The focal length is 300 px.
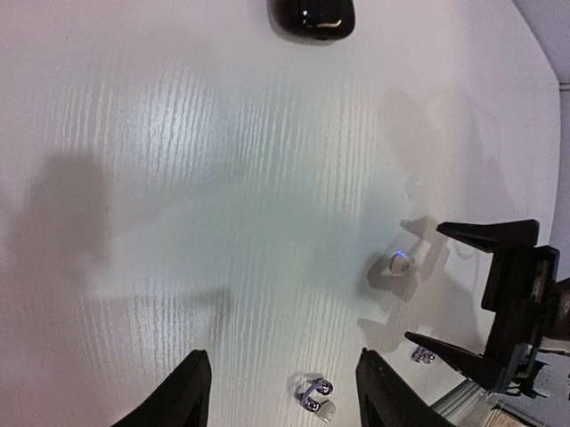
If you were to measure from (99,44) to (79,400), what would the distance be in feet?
0.676

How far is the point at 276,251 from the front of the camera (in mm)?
185

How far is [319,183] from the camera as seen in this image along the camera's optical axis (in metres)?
0.192

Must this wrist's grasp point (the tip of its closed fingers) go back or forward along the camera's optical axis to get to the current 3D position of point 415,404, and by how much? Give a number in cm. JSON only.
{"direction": "back", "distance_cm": 3.3}

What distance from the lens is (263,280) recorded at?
0.601 feet

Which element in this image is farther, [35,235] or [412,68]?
[412,68]

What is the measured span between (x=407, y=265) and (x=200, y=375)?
21.5 centimetres

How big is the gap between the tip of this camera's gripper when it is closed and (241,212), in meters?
0.095

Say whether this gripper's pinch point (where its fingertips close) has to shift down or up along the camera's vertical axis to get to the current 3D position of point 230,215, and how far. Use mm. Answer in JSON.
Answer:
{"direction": "up", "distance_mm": 49}

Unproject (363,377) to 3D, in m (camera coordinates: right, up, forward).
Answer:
(0.028, -0.058, 0.090)

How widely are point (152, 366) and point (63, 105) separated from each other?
0.505 ft

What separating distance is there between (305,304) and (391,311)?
10.1cm

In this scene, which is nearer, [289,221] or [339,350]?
[289,221]

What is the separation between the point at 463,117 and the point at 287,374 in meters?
0.297

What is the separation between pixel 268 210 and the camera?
0.178 m

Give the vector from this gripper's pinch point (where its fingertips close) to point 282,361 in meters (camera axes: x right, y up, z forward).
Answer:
(0.000, -0.059, 0.109)

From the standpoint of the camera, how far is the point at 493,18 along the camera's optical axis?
0.987ft

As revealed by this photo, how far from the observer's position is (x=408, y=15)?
212 millimetres

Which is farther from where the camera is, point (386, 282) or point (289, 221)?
point (386, 282)

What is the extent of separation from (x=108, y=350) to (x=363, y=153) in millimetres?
209

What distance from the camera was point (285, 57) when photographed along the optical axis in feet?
0.547

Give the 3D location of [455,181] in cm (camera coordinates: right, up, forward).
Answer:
(17.7, 2.8, 27.5)

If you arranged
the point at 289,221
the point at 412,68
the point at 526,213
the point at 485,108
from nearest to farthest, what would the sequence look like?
the point at 289,221, the point at 412,68, the point at 485,108, the point at 526,213

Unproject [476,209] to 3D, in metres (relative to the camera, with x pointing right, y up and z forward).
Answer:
(0.229, -0.001, 0.308)

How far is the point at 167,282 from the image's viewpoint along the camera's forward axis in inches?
6.09

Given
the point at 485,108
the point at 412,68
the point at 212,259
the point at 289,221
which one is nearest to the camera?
the point at 212,259

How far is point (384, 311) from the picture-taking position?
9.75 inches
